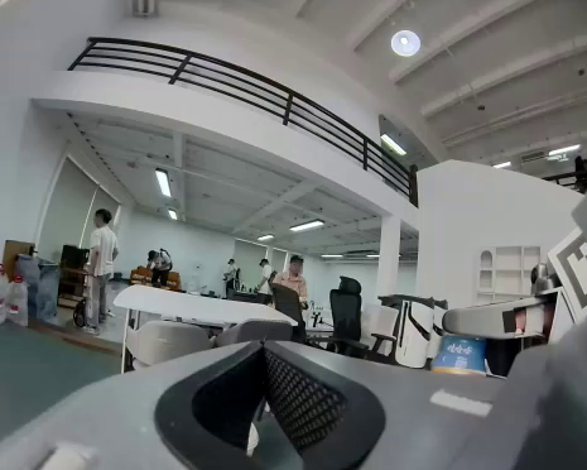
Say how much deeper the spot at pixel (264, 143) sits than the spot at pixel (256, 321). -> 119 centimetres
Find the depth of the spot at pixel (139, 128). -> 199 centimetres
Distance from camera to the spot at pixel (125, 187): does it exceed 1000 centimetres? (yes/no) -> no
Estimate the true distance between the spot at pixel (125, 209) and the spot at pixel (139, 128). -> 392 centimetres
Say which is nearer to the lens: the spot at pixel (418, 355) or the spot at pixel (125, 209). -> the spot at pixel (418, 355)
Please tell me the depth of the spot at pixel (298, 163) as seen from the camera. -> 230 centimetres
